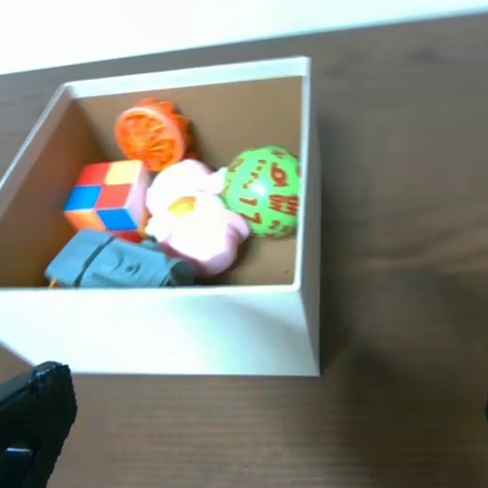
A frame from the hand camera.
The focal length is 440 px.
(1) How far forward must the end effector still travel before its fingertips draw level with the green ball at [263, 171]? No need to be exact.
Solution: Looks like 21 centimeters.
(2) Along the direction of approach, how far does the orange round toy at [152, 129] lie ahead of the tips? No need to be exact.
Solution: Something like 25 centimeters.
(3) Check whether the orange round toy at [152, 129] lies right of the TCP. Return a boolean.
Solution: False
